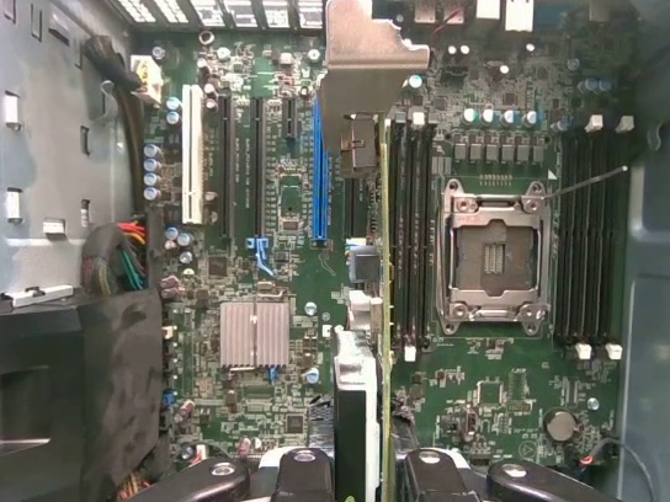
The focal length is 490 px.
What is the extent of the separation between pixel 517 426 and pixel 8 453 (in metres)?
0.294

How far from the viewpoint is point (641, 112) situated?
0.315 metres

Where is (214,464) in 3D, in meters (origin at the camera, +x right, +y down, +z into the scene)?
(-0.026, 0.045, 0.101)

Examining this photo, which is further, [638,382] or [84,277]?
[638,382]

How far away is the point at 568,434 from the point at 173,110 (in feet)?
1.115

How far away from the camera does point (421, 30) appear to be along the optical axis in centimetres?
31.1

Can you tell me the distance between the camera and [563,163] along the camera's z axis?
32.3 cm

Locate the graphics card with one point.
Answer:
(359, 401)

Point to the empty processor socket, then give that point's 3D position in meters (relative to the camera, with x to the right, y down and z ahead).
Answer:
(494, 252), at (0.106, 0.001, 0.321)

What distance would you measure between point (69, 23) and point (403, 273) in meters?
0.231

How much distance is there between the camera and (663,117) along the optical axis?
0.973ft

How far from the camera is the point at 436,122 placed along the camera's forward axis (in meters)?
0.308

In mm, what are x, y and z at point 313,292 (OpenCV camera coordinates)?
(-14, 28, 321)

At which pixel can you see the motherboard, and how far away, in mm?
(274, 215), 320 mm

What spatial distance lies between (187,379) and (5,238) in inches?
6.34

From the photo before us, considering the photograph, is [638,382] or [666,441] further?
[638,382]

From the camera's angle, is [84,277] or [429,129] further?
[429,129]

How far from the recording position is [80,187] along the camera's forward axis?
0.254 m

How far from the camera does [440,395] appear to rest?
1.066 feet

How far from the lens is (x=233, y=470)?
9.8 centimetres
